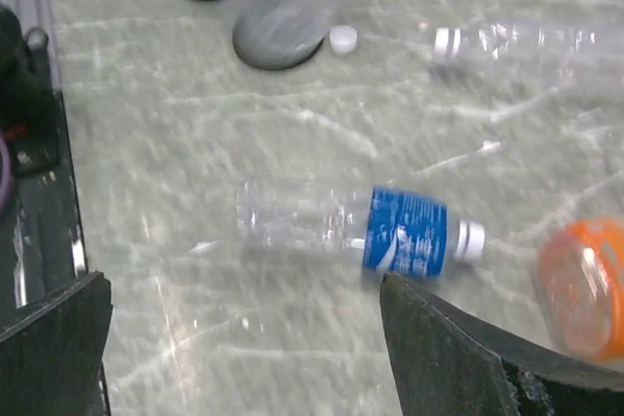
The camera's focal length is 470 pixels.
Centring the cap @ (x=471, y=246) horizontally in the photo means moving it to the left.
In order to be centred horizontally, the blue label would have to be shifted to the left.
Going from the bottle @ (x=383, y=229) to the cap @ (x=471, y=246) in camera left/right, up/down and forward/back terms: 7.1 centimetres to the right, 1.4 centimetres down and 0.2 centimetres back.
